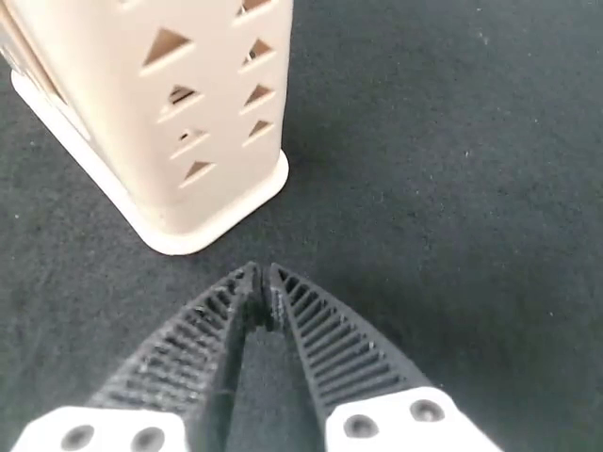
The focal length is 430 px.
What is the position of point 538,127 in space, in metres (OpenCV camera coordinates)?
(0.119, -0.045, 0.210)

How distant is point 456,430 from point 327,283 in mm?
94

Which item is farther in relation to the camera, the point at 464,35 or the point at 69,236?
the point at 464,35

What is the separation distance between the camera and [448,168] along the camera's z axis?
19.5cm

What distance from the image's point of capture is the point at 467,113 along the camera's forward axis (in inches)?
8.33

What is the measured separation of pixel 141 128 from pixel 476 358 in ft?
0.449

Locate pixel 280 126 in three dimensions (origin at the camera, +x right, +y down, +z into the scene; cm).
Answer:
(-0.6, -3.4, 15.8)

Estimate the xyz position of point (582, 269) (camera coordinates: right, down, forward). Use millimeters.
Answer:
(118, 21, 176)

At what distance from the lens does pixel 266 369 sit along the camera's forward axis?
0.151 metres

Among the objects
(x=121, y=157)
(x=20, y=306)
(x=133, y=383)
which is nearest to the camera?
(x=133, y=383)

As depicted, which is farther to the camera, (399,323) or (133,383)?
(399,323)

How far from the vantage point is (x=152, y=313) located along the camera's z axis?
0.157 metres

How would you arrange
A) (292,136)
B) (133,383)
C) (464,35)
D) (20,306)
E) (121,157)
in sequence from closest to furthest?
(133,383) < (121,157) < (20,306) < (292,136) < (464,35)

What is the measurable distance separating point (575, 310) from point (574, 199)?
0.053 m

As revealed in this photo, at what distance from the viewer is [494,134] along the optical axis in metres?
0.206

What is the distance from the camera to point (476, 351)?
0.158m

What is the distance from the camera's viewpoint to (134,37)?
8.6 cm

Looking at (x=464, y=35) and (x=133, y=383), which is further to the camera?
(x=464, y=35)

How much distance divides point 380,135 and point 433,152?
0.026m

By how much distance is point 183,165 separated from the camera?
0.129m

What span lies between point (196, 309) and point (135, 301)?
60 mm

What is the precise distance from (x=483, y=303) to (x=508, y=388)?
0.031 metres

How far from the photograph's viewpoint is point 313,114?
8.08 inches
